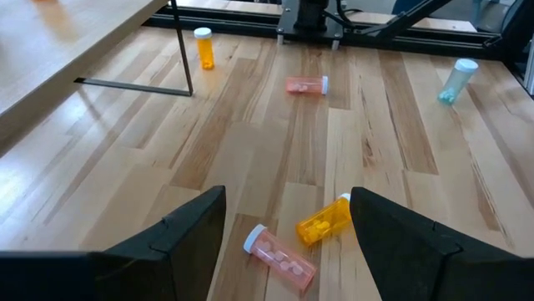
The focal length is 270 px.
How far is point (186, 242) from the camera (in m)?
0.07
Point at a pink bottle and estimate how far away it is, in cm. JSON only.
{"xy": [262, 245], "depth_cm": 23.9}
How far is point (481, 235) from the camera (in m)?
0.27
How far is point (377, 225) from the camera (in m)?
0.09
